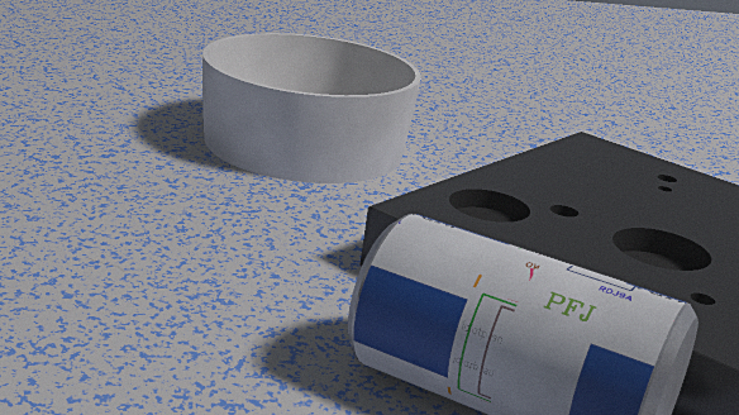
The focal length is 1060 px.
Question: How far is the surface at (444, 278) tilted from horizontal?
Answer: approx. 42 degrees

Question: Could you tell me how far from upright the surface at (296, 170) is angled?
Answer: approx. 6 degrees

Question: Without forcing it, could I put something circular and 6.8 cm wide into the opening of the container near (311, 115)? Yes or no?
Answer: yes

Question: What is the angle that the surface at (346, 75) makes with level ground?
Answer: approx. 86 degrees

